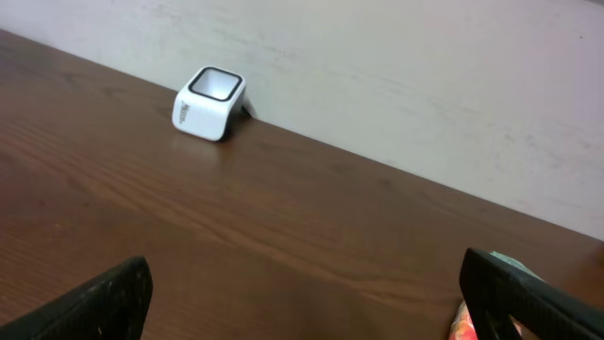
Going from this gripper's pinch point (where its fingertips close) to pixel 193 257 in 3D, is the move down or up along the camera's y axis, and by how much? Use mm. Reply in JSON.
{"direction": "down", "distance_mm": 53}

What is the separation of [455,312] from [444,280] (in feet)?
0.144

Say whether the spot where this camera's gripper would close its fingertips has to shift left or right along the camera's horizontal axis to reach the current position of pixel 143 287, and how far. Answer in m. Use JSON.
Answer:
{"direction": "left", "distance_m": 0.045}

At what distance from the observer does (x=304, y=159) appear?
21.36 inches

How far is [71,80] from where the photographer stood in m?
0.548

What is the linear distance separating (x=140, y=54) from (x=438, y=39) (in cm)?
57.6

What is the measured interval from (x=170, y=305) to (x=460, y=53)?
553 mm

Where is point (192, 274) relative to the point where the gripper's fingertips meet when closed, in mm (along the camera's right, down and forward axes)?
(-100, 64, 190)

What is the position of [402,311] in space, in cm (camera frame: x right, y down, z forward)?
(10.8, 14.9, 31.7)

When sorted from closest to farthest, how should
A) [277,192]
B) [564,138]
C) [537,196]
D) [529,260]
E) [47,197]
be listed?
[47,197], [277,192], [529,260], [564,138], [537,196]

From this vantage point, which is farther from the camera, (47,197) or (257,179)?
(257,179)

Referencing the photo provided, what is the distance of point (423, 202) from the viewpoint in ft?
1.733

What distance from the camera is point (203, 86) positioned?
1.659 feet

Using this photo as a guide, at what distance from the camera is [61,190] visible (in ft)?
1.071

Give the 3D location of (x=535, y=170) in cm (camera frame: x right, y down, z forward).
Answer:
(44.3, 0.4, 56.8)

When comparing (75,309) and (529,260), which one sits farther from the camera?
(529,260)

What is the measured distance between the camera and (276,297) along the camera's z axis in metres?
0.288

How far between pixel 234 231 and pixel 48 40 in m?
0.665

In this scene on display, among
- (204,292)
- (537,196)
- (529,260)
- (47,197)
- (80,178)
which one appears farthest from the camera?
(537,196)

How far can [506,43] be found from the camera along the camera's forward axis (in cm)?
49.5

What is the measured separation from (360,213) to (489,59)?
344mm

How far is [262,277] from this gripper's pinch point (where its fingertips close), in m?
0.224

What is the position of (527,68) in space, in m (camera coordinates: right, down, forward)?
(0.378, -0.166, 0.502)

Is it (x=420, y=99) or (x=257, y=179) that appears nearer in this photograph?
(x=257, y=179)

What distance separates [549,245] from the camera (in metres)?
0.530

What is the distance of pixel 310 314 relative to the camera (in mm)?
283

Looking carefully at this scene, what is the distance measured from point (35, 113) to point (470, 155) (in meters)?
0.720
